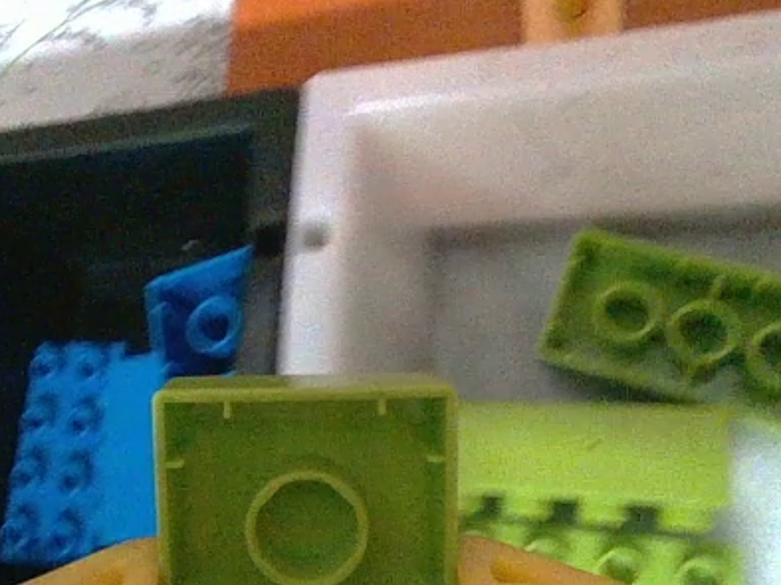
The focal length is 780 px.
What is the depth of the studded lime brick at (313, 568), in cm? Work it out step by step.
Physical size ≈ 3.0 cm
Edge pixels: (161, 568), (456, 568)
Size in the image = 456 - 161 = 295 px
Depth = focal length · physical size / size in the image = 780 · 3.0 / 295 = 7.9 cm
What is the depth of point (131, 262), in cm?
24.5
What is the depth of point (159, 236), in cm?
22.3
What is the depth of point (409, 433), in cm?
8.0
